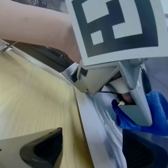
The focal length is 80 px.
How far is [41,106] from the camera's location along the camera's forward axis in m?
0.123

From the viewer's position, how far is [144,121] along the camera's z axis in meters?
0.102

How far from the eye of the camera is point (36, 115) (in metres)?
0.104

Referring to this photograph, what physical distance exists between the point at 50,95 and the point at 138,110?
0.164 m

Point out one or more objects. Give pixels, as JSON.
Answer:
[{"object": "glass plate", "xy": [114, 132]}]

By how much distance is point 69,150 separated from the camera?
8.8 cm

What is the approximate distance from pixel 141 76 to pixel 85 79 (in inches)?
3.48

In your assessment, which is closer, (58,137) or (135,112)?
(58,137)

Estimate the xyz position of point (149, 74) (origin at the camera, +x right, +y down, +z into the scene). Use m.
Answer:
(0.296, -0.048, 0.284)

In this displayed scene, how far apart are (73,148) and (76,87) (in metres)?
0.107

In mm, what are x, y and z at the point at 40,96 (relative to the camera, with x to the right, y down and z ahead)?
(-83, 23, 138)

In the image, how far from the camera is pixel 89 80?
98 mm

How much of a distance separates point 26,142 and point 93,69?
0.287 feet

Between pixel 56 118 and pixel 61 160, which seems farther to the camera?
pixel 56 118

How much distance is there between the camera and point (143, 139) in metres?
0.036

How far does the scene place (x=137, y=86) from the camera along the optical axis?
84 mm

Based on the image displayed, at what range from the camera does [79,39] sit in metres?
0.076

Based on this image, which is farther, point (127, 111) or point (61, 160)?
point (127, 111)
